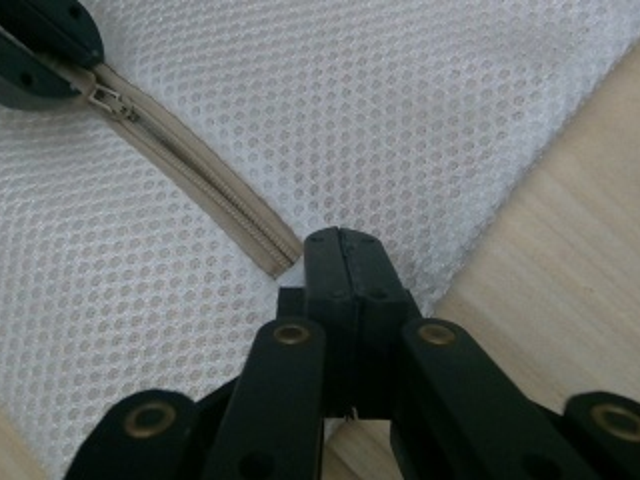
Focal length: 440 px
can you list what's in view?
there's a white mesh bag, a beige zipper, a light wood-look surface, black gripper fingers in front and another dark gripper at the top left.

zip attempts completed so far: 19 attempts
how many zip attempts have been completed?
19 attempts have been completed so far.

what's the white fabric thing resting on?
it's lying on a light wood-look surface.

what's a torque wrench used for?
it's used to tighten bolts or nuts to a specific torque.

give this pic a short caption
robot grippers at a zippered mesh bag

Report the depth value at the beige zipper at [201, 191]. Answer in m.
0.104 m

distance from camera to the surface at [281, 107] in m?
0.125 m

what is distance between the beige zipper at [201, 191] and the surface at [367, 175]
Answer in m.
0.040 m

